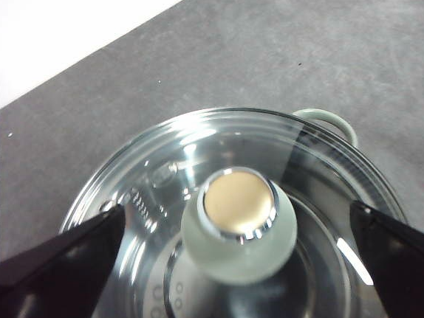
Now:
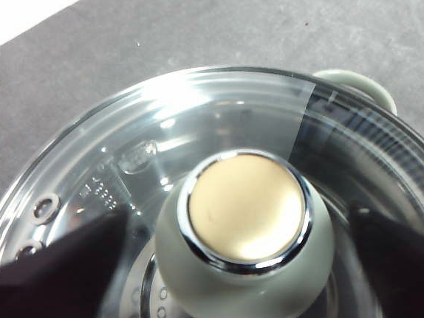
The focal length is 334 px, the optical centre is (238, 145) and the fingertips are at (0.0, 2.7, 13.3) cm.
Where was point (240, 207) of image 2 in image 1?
[235, 202]
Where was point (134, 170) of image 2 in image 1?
[160, 184]
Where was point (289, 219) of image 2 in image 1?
[264, 210]
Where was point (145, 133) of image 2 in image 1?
[170, 156]
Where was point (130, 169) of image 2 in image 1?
[157, 183]
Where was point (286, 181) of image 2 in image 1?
[263, 187]
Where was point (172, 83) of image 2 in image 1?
[190, 119]
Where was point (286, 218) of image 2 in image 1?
[262, 209]
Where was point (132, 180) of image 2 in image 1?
[160, 190]
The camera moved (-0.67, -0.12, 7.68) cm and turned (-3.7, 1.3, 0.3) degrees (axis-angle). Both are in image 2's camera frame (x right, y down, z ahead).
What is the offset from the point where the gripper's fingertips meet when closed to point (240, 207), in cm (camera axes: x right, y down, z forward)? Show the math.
Match in image 1: (235, 202)
Lens distortion: small
Without the rotation = (235, 202) rotated by (3.7, -1.3, -0.3) degrees = (228, 180)
Shift in y = 180 - 207 = -27 px
Pixels from centre = 180 - 145 = 35 px
Depth = (focal length · move down - pixels from centre · move ahead) / shift = (334 · (-0.12) - 35 · 7.68) / (-27) = (-40.08 - 268.8) / (-27) = -308.88 / (-27) = 11.4 cm
Right of the camera = (x - centre x) · depth / focal length = (240 - 238) · 11.4 / 334 = 0.1 cm
Down from the camera = (y - centre y) · depth / focal length = (207 - 145) · 11.4 / 334 = 2.1 cm
Offset = (right, down, depth) - fingertips = (0.1, 2.1, 11.4) - (0.0, 2.7, 13.3) = (0.1, -0.6, -1.9) cm
Between the fingers? maybe
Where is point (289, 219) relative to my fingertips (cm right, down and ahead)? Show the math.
Match in image 1: (264, 210)
Lens distortion: small
Without the rotation = (264, 210) rotated by (3.7, -1.3, -0.3) degrees = (256, 188)
Shift in x = 256 - 289 = -33 px
Pixels from centre = 256 - 238 = 18 px
Depth = (focal length · move right - pixels from centre · move ahead) / shift = (334 · (-0.67) - 18 · 7.68) / (-33) = (-223.78 - 138.24) / (-33) = -362.02 / (-33) = 11.0 cm
Right of the camera = (x - centre x) · depth / focal length = (289 - 238) · 11.0 / 334 = 1.7 cm
Down from the camera = (y - centre y) · depth / focal length = (219 - 145) · 11.0 / 334 = 2.4 cm
Offset = (right, down, depth) - fingertips = (1.7, 2.4, 11.0) - (0.0, 2.7, 13.3) = (1.7, -0.3, -2.3) cm
Between the fingers? maybe
